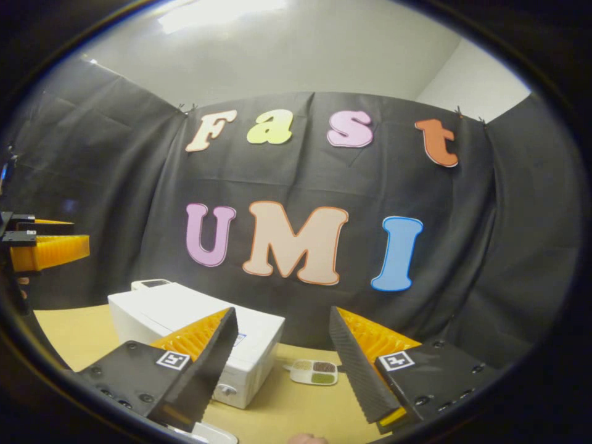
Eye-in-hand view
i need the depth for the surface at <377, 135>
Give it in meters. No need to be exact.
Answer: 0.69
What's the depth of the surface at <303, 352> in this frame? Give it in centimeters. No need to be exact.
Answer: 63
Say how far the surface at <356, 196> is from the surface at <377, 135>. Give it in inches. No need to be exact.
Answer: 13
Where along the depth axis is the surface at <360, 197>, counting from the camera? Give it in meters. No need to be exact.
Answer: 0.69
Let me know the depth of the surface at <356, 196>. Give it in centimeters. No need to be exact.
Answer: 69
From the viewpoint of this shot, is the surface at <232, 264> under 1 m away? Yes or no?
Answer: yes
